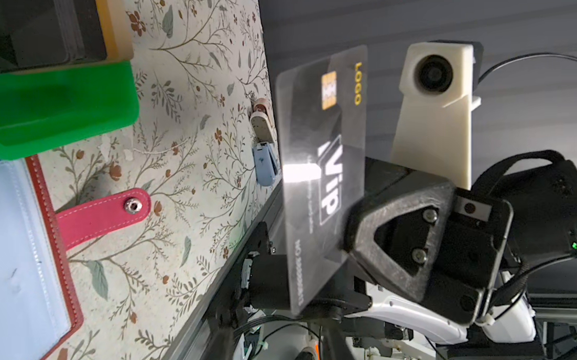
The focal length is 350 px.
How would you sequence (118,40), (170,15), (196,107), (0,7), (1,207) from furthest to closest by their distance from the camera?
(196,107)
(170,15)
(118,40)
(1,207)
(0,7)

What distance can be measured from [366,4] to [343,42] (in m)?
0.070

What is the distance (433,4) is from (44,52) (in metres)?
0.610

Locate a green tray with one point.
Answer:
[46,117]

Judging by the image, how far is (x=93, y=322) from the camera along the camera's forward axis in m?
0.224

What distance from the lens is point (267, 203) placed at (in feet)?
1.941

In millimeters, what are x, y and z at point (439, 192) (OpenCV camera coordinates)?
(80, 6, 192)

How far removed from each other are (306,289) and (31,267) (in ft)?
0.457

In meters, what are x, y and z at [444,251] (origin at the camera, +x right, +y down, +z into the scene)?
(0.091, 0.039, 0.215)

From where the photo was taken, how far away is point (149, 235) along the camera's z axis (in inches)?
11.13

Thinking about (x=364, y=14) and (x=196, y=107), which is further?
(x=364, y=14)

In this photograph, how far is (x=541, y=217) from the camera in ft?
0.794

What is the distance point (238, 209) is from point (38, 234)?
0.961 ft

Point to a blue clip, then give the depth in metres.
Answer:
(266, 163), 0.532 metres

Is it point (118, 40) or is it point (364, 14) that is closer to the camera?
point (118, 40)

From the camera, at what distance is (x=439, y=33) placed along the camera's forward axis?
0.601 meters

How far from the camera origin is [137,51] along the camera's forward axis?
0.273 m

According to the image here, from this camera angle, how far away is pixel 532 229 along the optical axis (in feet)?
0.804

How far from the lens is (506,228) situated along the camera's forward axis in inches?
7.81
